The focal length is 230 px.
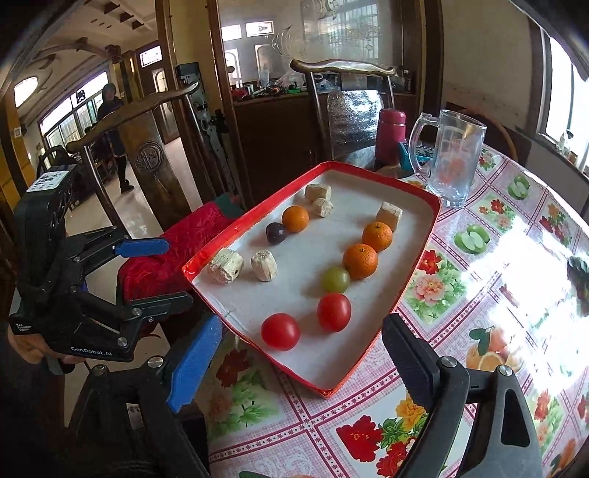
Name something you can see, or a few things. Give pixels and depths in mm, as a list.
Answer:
- dark plum (275, 233): 266 mm
- smooth green grape (336, 279): 209 mm
- tablecloth (490, 279): 209 mm

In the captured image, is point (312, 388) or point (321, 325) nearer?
point (312, 388)

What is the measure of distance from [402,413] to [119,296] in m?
0.668

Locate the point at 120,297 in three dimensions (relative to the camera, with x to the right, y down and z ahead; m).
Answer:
(-0.488, 0.120, 0.464)

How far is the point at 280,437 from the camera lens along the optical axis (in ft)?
0.435

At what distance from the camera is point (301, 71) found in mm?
522

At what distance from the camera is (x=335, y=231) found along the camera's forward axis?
0.286 m

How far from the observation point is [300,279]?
23.8 cm

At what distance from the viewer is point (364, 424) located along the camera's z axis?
135 mm

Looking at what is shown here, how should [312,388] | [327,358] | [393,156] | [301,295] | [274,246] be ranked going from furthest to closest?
[393,156], [274,246], [301,295], [327,358], [312,388]

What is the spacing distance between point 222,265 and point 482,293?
296 millimetres

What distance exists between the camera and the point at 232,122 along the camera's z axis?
0.957 meters

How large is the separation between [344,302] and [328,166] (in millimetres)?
269

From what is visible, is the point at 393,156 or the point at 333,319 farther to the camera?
the point at 393,156

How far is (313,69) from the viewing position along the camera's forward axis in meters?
0.518

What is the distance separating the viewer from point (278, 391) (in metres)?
0.161

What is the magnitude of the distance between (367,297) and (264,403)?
0.451 ft

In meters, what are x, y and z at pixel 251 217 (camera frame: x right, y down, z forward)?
(-0.063, -0.046, 0.289)
